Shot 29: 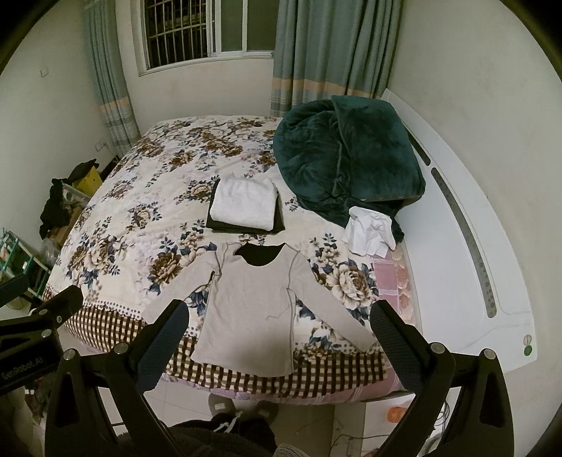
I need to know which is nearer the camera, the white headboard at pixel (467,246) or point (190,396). the white headboard at pixel (467,246)
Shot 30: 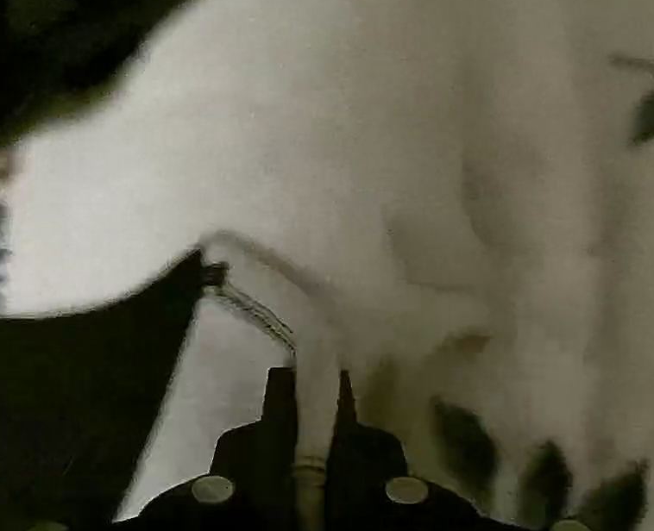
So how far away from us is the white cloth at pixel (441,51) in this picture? 5 in
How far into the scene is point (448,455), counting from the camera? 4 in
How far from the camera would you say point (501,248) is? 4 in
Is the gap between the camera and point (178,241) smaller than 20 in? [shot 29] no
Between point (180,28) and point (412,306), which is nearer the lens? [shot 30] point (412,306)
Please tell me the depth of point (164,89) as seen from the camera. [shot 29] 55 in
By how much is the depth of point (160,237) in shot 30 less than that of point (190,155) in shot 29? 34 in
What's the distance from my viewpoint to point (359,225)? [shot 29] 27 in
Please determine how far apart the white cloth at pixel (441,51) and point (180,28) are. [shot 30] 3 in
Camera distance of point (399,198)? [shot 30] 5 in
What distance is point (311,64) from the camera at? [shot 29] 48 in
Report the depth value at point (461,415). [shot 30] 4 in
